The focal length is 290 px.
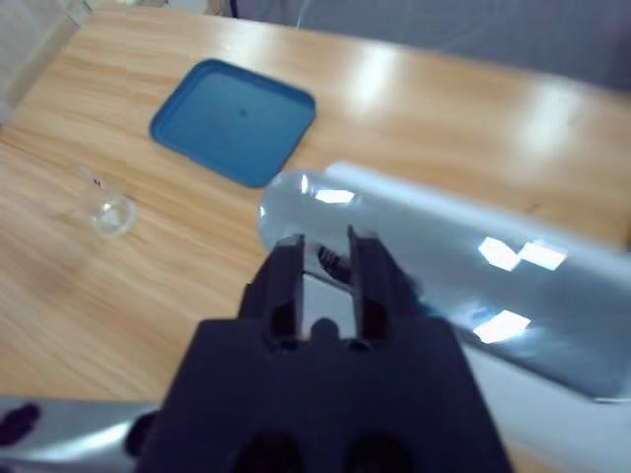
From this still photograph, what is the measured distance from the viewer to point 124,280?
0.400 metres

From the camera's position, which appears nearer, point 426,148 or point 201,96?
point 426,148

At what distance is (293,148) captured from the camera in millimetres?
414

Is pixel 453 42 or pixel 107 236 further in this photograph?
pixel 453 42

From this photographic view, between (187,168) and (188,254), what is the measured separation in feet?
0.454

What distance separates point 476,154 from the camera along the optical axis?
0.372 meters

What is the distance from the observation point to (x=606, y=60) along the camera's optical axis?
1.208m

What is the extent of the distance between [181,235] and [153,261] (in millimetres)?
52

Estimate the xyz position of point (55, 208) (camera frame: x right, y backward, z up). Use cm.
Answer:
(-42.7, -46.0, 6.7)

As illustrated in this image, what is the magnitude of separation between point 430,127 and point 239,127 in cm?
27.7

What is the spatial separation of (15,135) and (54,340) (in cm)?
43.5

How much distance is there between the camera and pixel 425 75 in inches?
16.43

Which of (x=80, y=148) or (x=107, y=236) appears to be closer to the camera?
(x=107, y=236)

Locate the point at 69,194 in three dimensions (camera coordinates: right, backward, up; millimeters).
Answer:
(-408, -464, 90)

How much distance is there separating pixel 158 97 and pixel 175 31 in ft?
0.513

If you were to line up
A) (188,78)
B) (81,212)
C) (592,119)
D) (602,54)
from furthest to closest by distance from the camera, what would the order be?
1. (602,54)
2. (188,78)
3. (81,212)
4. (592,119)

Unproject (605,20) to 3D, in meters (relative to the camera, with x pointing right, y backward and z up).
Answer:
(1.318, -1.266, 1.076)

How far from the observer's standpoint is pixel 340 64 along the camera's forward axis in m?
0.449

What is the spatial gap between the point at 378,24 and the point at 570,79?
36.00 inches

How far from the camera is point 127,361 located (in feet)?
1.193

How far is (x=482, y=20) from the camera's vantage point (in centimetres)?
136.4

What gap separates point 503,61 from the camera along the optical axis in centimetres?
128.2

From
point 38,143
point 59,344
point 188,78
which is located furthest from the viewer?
point 38,143
